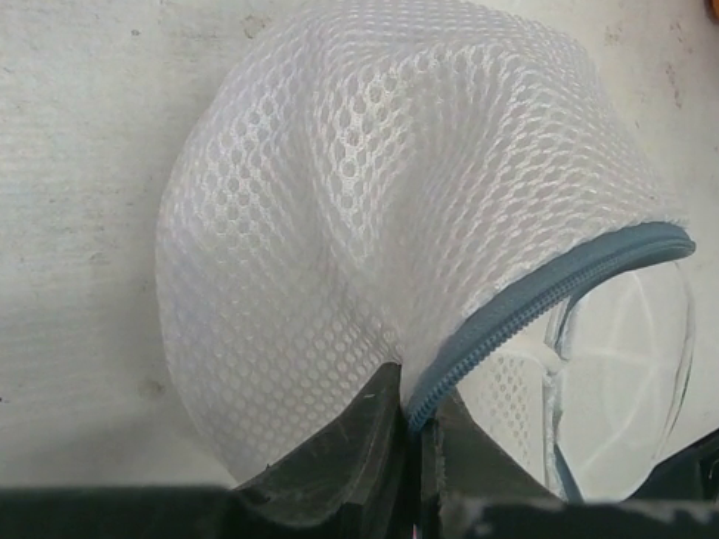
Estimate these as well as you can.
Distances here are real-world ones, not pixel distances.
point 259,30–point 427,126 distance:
11.7 cm
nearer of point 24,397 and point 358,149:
Point 358,149
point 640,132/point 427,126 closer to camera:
Point 427,126
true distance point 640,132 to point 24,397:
32.6 cm
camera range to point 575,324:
29.5 cm
